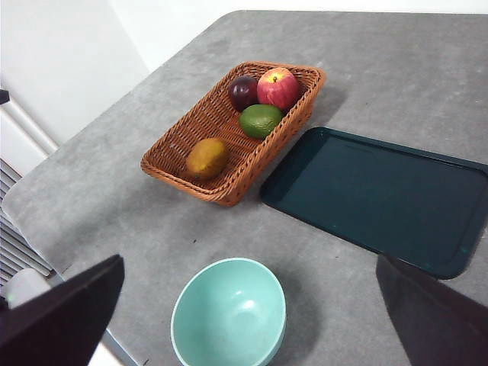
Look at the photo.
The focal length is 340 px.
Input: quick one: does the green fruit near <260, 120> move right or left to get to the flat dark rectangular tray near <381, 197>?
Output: Right.
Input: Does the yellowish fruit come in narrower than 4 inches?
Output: Yes.
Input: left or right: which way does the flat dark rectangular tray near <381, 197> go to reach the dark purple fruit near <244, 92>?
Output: Left.
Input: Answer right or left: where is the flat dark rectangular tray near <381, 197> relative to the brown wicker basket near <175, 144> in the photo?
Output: Right.
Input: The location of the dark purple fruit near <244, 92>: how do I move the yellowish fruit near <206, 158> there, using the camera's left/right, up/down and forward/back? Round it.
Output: Right: 2 inches, up: 4 inches and forward: 3 inches.
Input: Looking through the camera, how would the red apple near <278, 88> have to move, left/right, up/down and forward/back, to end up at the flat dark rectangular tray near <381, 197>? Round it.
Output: Right: 5 inches, down: 7 inches and back: 4 inches.
